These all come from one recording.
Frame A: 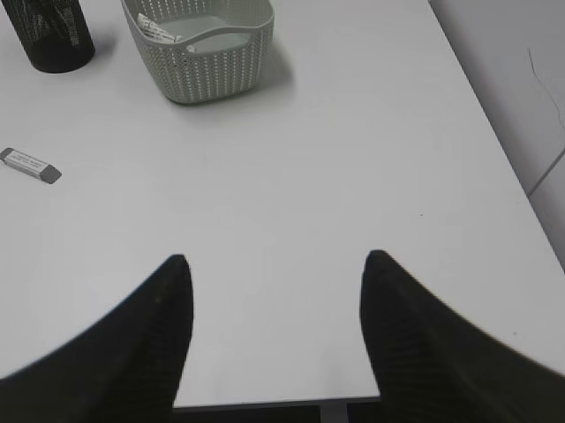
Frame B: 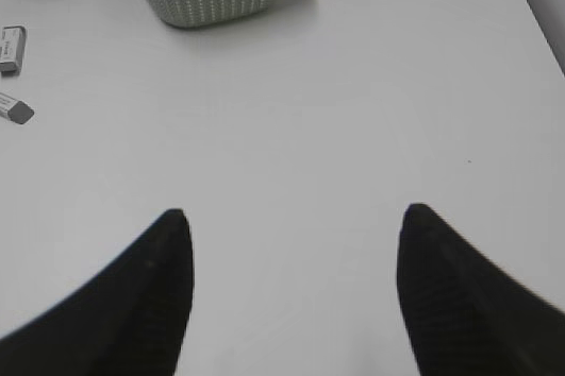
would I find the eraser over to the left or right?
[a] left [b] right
a

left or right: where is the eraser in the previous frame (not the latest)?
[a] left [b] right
a

